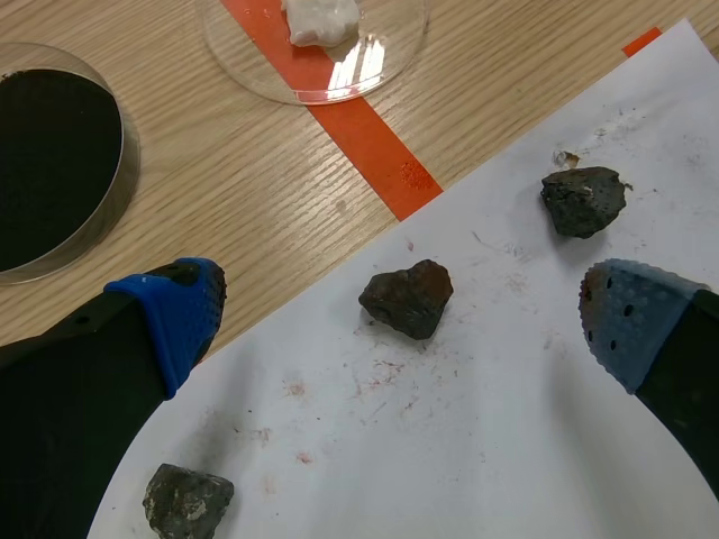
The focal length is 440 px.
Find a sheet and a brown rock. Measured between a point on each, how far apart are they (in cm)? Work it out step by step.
Sheet: pixel (472, 450), depth ≈ 13.7 cm
Brown rock: pixel (408, 299), depth ≈ 13.0 cm
Gap in the image plane ≈ 5.2 cm
Depth gap = 13.7 - 13.0 = 0.7 cm
Distance = sqrt(gap in the image plane^2 + depth gap^2) = sqrt(5.2^2 + 0.7^2) = 5.2 cm
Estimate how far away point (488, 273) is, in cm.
15.1
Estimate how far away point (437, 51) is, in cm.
17.3
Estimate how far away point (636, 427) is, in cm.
13.8
